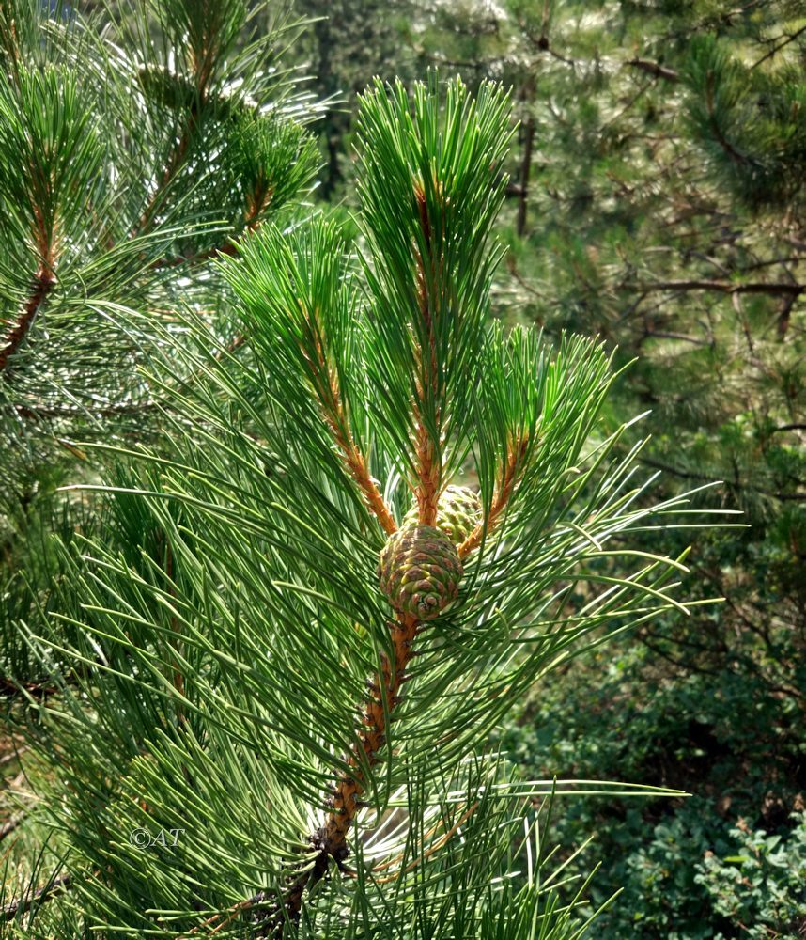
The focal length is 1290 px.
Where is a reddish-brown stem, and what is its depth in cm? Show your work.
Location: (355, 772)
Opposite edges: (282, 935), (414, 619)
Apparent size = √((414 − 282)² + (935 − 619)²) = 342 px
Actual size ≈ 29.5 cm
Distance from the camera = focal length × actual size / apparent size = 1290 × 29.5 / 342 = 111.3 cm
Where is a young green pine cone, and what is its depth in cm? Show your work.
Location: (420, 571)
Opposite edges: (413, 525), (426, 619)
Apparent size = √((426 − 413)² + (619 − 525)²) = 95 px
Actual size ≈ 7.6 cm
Distance from the camera = focal length × actual size / apparent size = 1290 × 7.6 / 95 = 103.2 cm
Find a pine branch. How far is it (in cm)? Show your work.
Location: (722, 288)
Opposite edges: (630, 286), (805, 288)
Apparent size = √((805 − 630)² + (288 − 286)²) = 175 px
Actual size ≈ 54.3 cm
Distance from the camera = focal length × actual size / apparent size = 1290 × 54.3 / 175 = 400.3 cm
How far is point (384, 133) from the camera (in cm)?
97.0
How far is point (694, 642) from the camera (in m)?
4.323
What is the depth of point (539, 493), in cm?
108.5
